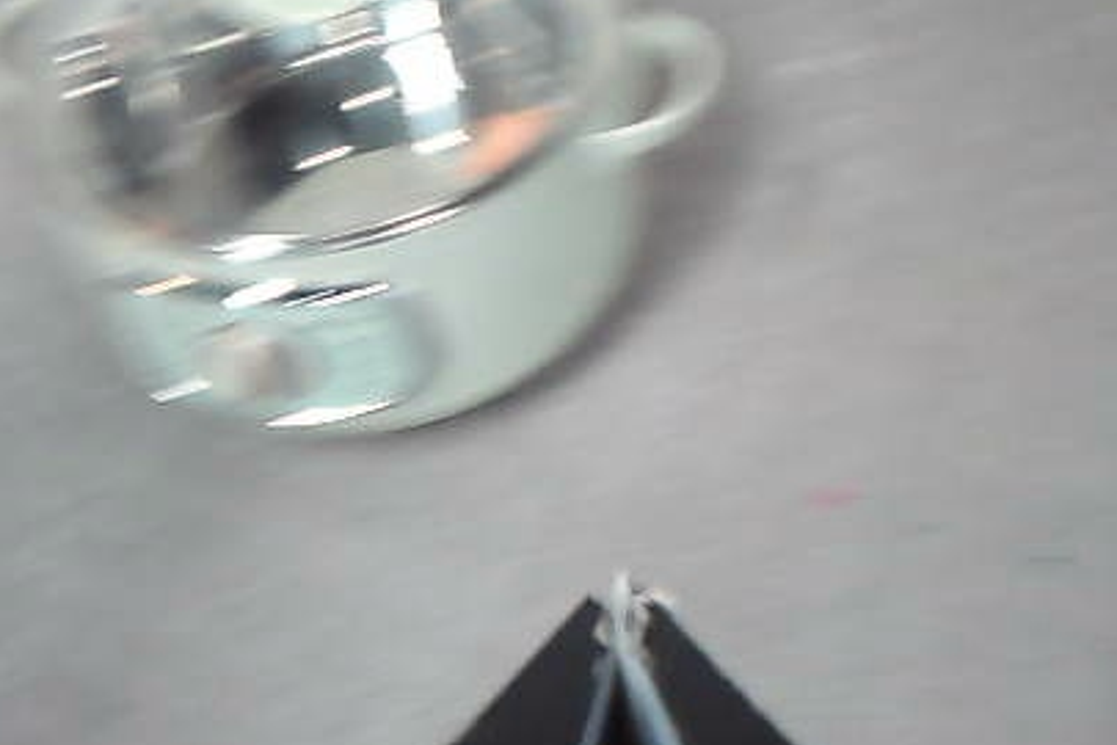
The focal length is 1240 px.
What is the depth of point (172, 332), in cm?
47.8
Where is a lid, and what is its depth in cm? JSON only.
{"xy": [313, 51], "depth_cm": 58.7}
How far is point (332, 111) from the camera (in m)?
0.61
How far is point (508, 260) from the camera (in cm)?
47.6
